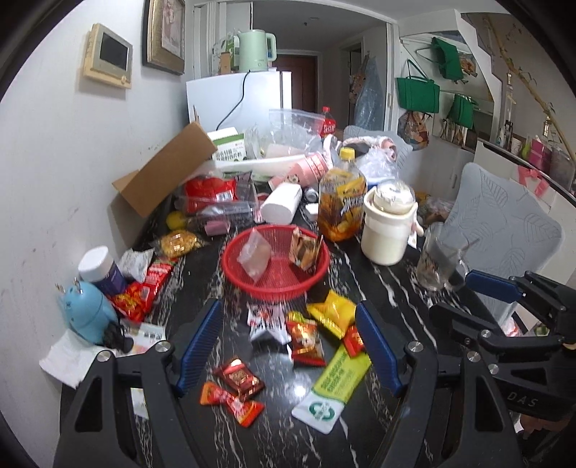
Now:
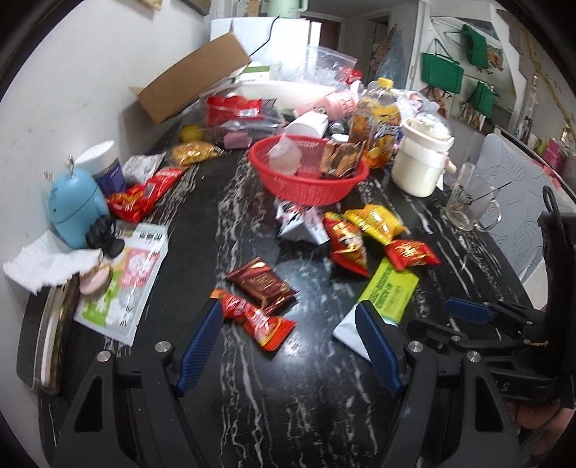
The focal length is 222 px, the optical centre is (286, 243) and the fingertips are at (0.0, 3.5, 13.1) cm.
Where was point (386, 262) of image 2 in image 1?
[342, 349]
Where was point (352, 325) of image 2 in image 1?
[306, 407]
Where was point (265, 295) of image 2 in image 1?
[240, 389]
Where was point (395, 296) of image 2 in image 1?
[346, 381]
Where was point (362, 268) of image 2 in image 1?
[319, 359]
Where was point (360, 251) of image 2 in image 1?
[315, 348]
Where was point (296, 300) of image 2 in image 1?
[265, 388]
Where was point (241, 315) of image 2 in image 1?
[225, 403]
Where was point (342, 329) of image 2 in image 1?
[299, 410]
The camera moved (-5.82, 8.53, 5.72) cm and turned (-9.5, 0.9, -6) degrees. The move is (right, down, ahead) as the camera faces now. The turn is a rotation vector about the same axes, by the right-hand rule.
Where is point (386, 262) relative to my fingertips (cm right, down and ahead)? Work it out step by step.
Match in image 1: (342, 349)
Lens distortion: large, but it has little effect on this depth
With the camera's turn undone = (342, 349) rotated by (9.5, -0.9, 6) degrees = (326, 311)
Shift in x = 326 - 386 = -60 px
Pixels from centre = 326 - 286 = 40 px
Depth = (focal length · move right - pixels from centre · move ahead) / shift = (222 · (-5.82) - 40 · 5.72) / (-60) = (-1292.04 - 228.8) / (-60) = -1520.84 / (-60) = 25.3 cm
Right of the camera ≈ 12.2 cm
Down from the camera ≈ 2.4 cm
Offset = (right, down, depth) - fingertips = (12.2, 2.4, 25.3) - (0.0, 3.5, 13.1) = (12.2, -1.1, 12.2) cm
Between the fingers? no
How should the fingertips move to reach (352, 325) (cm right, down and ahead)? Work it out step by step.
Match in image 1: (306, 407)
Lens distortion: too large to triangulate
Estimated depth ≈ 18.4 cm
Right of the camera ≈ 5.9 cm
Down from the camera ≈ 7.4 cm
Offset = (right, down, depth) - fingertips = (5.9, 7.4, 18.4) - (0.0, 3.5, 13.1) = (5.9, 3.9, 5.3) cm
Between the fingers? no
